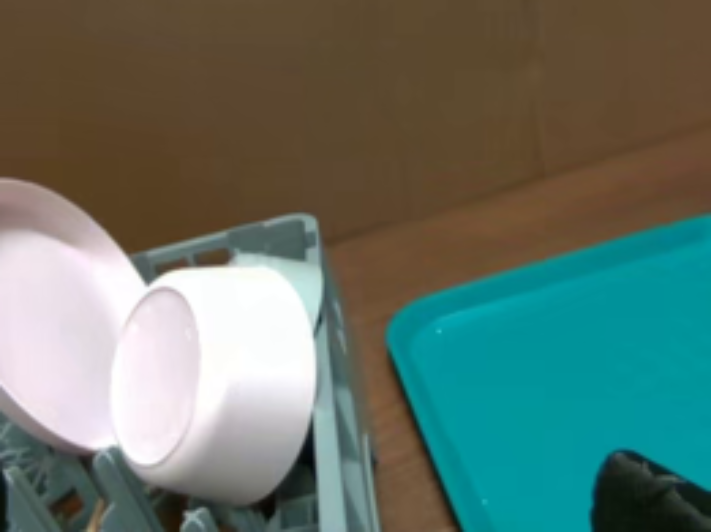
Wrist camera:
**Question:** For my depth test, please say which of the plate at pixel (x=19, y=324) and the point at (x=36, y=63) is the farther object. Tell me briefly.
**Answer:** My answer is the point at (x=36, y=63).

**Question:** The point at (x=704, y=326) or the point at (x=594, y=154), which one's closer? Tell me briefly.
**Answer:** The point at (x=704, y=326), it seems.

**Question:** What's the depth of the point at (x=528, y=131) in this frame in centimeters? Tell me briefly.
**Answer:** I'd say 64.8 centimetres.

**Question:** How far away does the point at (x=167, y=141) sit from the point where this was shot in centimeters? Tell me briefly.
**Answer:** It's 56.7 centimetres away.

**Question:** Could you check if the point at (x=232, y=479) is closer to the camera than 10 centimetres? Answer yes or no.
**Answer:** no

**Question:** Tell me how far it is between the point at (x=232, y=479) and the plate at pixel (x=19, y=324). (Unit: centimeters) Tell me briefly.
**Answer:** It comes to 18.2 centimetres.

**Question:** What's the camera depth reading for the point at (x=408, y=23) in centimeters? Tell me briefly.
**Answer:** Depth: 57.1 centimetres.

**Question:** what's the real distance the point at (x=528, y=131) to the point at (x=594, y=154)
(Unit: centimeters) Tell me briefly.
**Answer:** approx 8.5 centimetres

